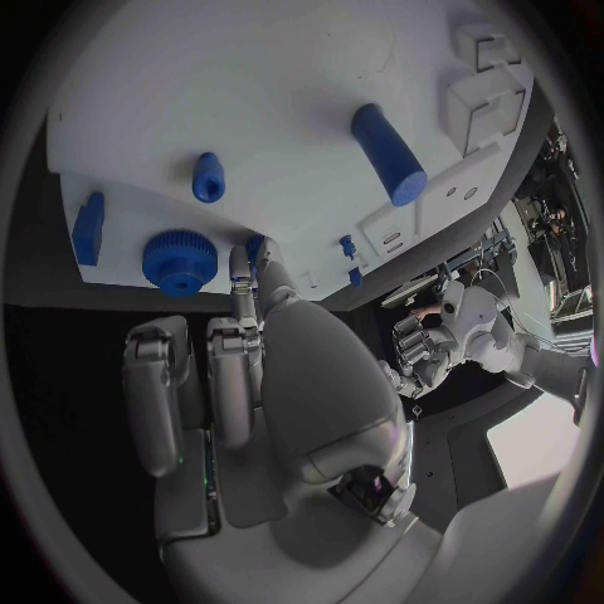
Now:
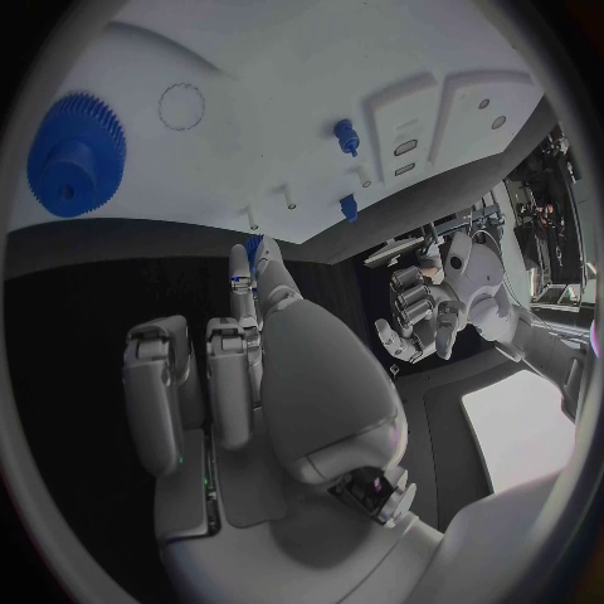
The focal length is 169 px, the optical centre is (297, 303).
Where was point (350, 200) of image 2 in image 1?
[356, 272]
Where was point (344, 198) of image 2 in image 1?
[351, 270]
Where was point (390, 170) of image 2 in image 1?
[383, 251]
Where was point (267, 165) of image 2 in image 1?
[296, 265]
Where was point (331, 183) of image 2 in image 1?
[340, 265]
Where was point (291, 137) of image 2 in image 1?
[311, 251]
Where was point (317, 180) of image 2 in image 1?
[330, 266]
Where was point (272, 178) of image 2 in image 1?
[299, 270]
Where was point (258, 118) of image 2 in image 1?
[292, 247]
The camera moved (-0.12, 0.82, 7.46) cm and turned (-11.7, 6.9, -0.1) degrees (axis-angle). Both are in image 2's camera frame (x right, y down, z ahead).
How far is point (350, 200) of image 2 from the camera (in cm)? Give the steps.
Same point in image 1: (356, 272)
Lens distortion: too large to triangulate
Depth by eye: about 18.8 cm
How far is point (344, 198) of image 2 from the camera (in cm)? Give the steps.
Same point in image 1: (351, 270)
Lens distortion: too large to triangulate
Depth by eye: about 19.3 cm
